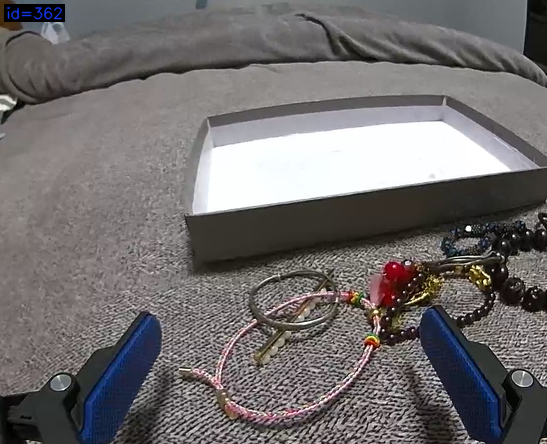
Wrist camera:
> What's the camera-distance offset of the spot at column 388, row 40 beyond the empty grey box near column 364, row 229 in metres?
From the viewpoint, the spot at column 388, row 40 is farther than the empty grey box near column 364, row 229 by approximately 0.492 meters.
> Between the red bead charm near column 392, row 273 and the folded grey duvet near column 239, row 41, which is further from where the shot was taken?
Comparing how far the folded grey duvet near column 239, row 41 and the red bead charm near column 392, row 273 are from the camera, the farther is the folded grey duvet.
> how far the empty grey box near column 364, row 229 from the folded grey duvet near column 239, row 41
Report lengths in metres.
The 3D distance between the empty grey box near column 364, row 229 and the folded grey duvet near column 239, row 41 comes to 0.675 meters.
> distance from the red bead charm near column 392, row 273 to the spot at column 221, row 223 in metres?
From the red bead charm near column 392, row 273 to the spot at column 221, row 223 it is 0.096 meters.
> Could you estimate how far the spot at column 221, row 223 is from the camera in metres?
The spot at column 221, row 223 lies at roughly 0.178 meters from the camera.
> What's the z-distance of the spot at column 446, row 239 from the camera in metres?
The depth of the spot at column 446, row 239 is 0.187 meters.
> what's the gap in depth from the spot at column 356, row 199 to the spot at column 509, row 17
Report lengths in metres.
Along the optical axis, the spot at column 509, row 17 is offset behind the spot at column 356, row 199 by 1.032 meters.
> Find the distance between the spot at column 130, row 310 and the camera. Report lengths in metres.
The spot at column 130, row 310 is at a depth of 0.162 meters.
